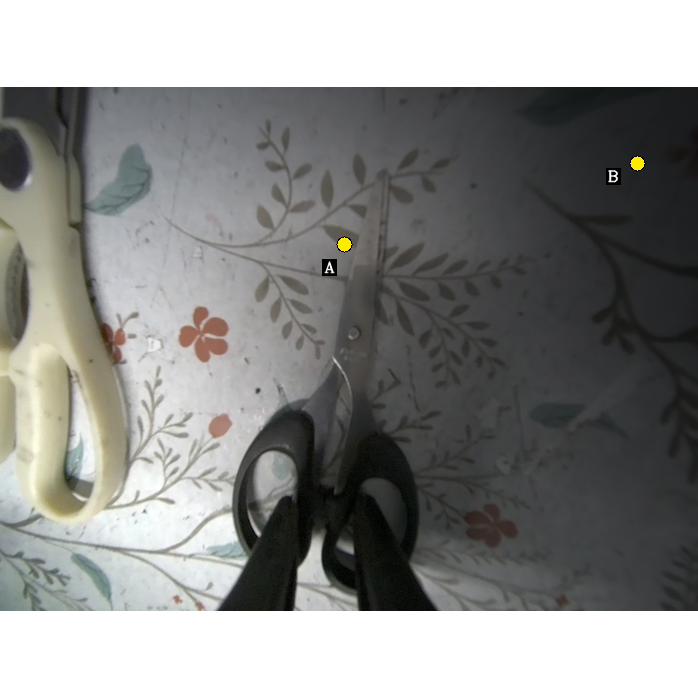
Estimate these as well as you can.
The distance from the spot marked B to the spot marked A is 70 millimetres.
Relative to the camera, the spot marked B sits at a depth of 72 millimetres.
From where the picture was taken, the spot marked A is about 82 millimetres away.
